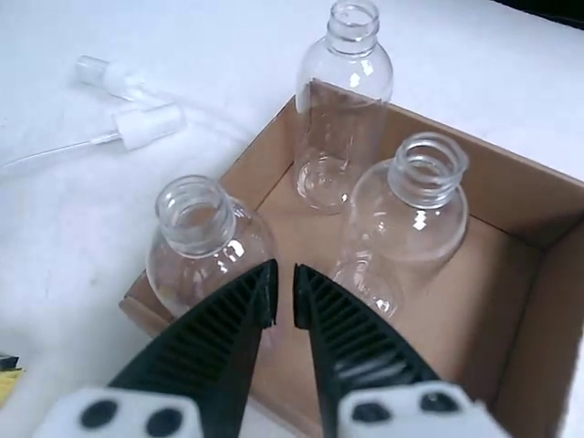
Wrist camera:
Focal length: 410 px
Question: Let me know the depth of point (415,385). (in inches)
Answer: 3.2 in

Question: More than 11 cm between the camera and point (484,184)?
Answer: yep

